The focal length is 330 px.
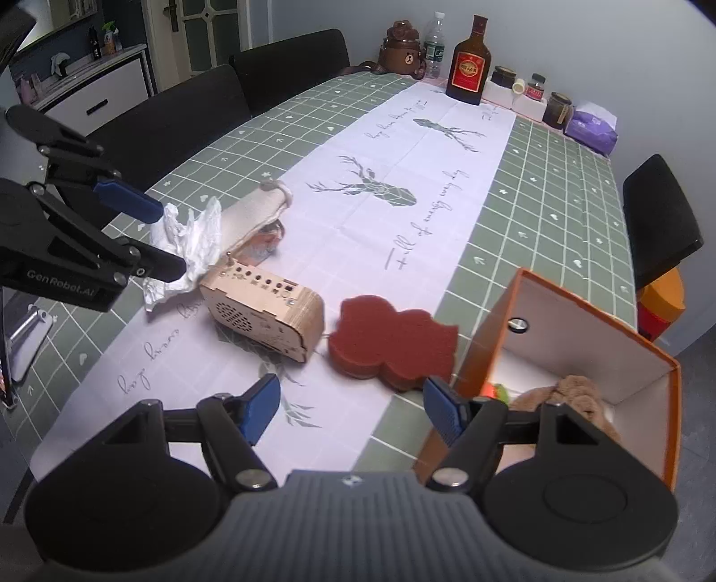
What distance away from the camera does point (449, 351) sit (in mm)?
301

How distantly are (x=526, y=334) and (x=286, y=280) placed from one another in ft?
0.776

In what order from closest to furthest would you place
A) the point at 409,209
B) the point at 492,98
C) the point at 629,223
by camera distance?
the point at 409,209 → the point at 629,223 → the point at 492,98

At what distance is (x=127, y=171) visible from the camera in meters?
0.443

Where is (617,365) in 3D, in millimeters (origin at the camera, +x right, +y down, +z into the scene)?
(267, 64, 257)

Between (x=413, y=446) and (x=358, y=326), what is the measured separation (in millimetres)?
122

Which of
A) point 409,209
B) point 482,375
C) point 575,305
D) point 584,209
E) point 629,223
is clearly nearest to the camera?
point 482,375

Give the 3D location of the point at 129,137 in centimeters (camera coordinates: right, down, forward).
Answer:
(-38.7, -28.4, 43.0)

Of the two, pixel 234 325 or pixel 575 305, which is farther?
pixel 234 325

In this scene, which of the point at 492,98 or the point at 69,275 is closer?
the point at 69,275

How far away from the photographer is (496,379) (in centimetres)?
31.9

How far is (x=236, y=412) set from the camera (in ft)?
0.312

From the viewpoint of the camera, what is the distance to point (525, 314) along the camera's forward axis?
286 mm

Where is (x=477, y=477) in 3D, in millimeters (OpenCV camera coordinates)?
(25, 35, 58)

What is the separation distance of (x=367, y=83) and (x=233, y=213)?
63.2 centimetres

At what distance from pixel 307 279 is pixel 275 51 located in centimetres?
63.0

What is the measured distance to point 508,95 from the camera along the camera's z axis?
2.359 ft

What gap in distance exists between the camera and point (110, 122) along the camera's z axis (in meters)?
0.397

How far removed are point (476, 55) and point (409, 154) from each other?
1.336ft

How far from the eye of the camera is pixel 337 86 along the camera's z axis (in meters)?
0.719

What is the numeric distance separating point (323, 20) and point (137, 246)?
1.159m

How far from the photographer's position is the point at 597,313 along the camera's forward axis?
9.28 inches

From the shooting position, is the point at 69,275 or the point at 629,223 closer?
the point at 69,275
